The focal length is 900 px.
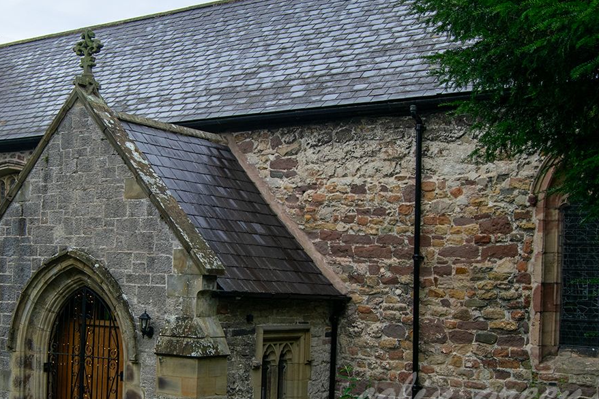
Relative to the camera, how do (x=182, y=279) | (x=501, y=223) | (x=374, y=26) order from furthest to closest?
(x=374, y=26) > (x=501, y=223) > (x=182, y=279)

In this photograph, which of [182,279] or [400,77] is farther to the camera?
[400,77]

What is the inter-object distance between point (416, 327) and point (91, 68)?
5.40 metres

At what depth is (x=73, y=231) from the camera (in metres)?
11.0

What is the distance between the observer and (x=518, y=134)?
7.88 m

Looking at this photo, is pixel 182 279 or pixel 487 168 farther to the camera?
pixel 487 168

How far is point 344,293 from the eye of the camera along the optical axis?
1266 centimetres

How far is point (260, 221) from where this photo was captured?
41.2 feet

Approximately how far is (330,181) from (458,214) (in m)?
1.88

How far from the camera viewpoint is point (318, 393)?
1216 cm

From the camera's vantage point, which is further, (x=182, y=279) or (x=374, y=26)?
(x=374, y=26)

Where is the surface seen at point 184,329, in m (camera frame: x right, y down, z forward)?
(-1.27, 1.43, 9.87)

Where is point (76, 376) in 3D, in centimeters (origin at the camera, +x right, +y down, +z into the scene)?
(-289, 231, 1144)

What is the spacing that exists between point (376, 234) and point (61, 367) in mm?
4648

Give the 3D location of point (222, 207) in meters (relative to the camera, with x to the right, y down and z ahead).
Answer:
(-1.01, 0.11, 11.85)

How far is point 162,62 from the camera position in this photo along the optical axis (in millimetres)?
16496

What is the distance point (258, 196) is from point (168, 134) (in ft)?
5.46

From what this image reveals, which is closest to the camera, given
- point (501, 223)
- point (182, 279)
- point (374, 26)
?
point (182, 279)

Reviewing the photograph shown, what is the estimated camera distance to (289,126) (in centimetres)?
1340

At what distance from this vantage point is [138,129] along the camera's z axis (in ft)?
38.3

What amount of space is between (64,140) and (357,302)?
4568mm

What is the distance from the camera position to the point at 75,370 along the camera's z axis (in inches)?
451

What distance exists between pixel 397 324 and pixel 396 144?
2429 mm
